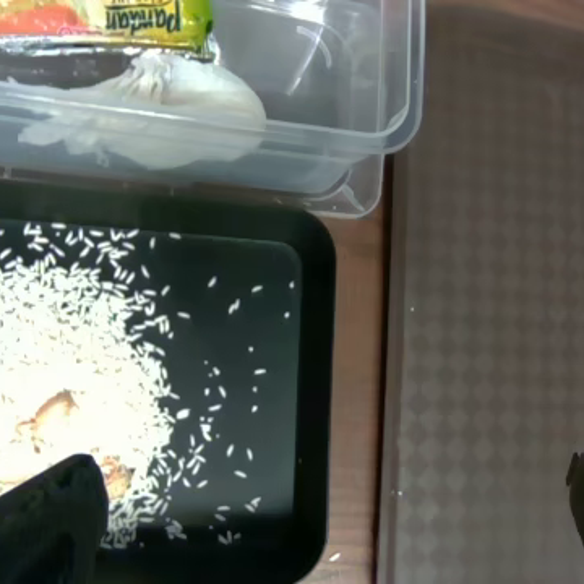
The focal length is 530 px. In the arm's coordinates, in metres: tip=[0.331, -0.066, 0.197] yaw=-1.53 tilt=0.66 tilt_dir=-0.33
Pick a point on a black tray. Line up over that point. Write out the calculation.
Black tray: pixel (244, 244)
Going straight down, the gripper lands at: (230, 408)
Gap right in the image: about 0.005 m
Gap up in the image: about 0.092 m
Image right, in the arm's axes = (cos(yaw), sin(yaw)) = (cos(-1.53), sin(-1.53)) = (0.041, -0.999)
Image up, in the arm's axes = (-sin(yaw), cos(yaw)) = (0.999, 0.041)
Move = gap right * image right + gap up * image up = 0.005 * (0.041, -0.999) + 0.092 * (0.999, 0.041) = (0.092, -0.001) m
Target = tip + move = (0.331, -0.066) + (0.092, -0.001) = (0.423, -0.067) m
Distance to move = sqrt(0.092^2 + (-0.001)^2) = 0.092 m
Lined up to begin with (within 0.02 m)? 0.092 >= 0.02, so no
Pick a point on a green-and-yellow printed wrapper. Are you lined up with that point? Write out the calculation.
Green-and-yellow printed wrapper: pixel (13, 25)
Going straight down, the gripper lands at: (230, 408)
Gap right in the image: about -0.118 m
Gap up in the image: about 0.193 m
Image right, in the arm's axes = (cos(yaw), sin(yaw)) = (cos(-1.53), sin(-1.53)) = (0.041, -0.999)
Image up, in the arm's axes = (-sin(yaw), cos(yaw)) = (0.999, 0.041)
Move = gap right * image right + gap up * image up = -0.118 * (0.041, -0.999) + 0.193 * (0.999, 0.041) = (0.188, 0.126) m
Target = tip + move = (0.331, -0.066) + (0.188, 0.126) = (0.519, 0.060) m
Distance to move = sqrt(0.188^2 + 0.126^2) = 0.226 m
Lined up (within 0.02 m)? 0.226 >= 0.02, so no
